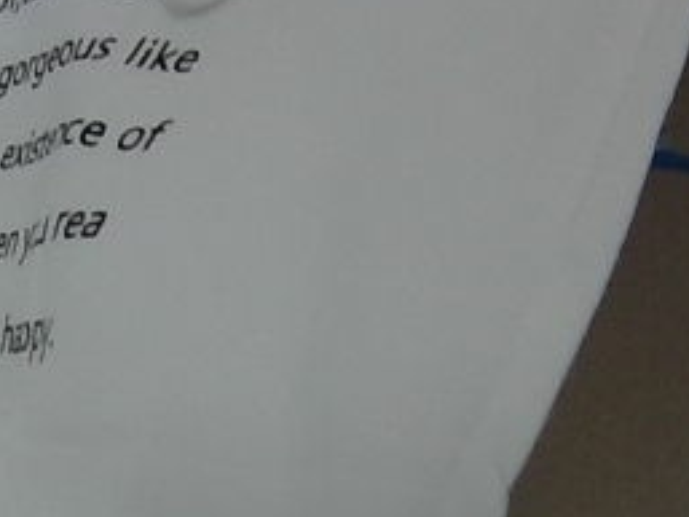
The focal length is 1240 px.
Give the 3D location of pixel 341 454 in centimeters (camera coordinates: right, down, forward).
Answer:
(-0.1, 3.2, 20.7)

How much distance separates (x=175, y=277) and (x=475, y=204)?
0.176 feet

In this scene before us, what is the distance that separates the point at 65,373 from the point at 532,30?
4.06 inches

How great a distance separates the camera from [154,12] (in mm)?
234

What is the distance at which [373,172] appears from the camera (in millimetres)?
221

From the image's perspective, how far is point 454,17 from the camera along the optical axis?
227mm

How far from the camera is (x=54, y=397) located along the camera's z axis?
222 millimetres

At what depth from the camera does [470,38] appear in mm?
226

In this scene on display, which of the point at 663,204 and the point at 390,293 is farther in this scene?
the point at 663,204

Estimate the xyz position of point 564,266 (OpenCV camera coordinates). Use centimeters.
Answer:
(3.6, 0.1, 21.6)

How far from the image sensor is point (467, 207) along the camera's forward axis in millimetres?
219

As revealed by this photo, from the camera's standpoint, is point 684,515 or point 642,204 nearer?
point 642,204

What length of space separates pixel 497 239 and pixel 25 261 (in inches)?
3.42

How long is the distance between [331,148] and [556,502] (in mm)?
178

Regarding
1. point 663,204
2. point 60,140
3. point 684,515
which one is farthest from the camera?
point 684,515

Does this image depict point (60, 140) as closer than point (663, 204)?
Yes

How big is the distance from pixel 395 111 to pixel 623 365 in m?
0.147

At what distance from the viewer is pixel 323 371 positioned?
21.2cm

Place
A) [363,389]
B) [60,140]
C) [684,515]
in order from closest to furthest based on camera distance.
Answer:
1. [363,389]
2. [60,140]
3. [684,515]

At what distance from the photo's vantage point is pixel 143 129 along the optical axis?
229 mm

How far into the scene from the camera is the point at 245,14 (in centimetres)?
23.1

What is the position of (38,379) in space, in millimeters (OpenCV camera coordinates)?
(-56, 22, 224)

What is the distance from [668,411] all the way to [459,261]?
0.494 feet
